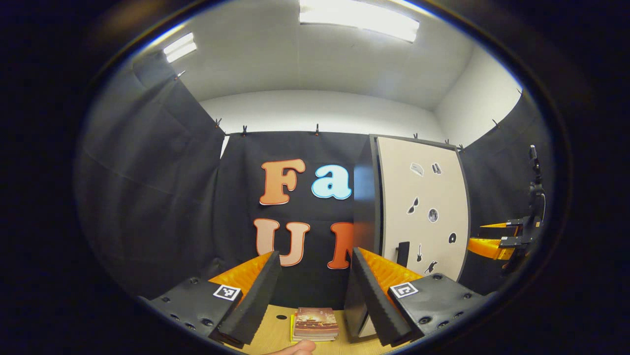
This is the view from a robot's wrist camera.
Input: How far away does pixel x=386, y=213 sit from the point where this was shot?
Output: approximately 37.0cm
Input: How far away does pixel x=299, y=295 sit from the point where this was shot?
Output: approximately 63.8cm
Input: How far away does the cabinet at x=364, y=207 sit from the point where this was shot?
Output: approximately 52.1cm
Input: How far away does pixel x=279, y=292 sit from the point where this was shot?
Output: approximately 65.3cm
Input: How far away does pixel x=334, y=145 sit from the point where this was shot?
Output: approximately 97.5cm
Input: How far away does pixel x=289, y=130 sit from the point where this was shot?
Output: approximately 105.9cm
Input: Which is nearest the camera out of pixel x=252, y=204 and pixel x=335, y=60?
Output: pixel x=252, y=204
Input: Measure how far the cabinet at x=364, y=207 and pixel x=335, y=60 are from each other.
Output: approximately 204.2cm
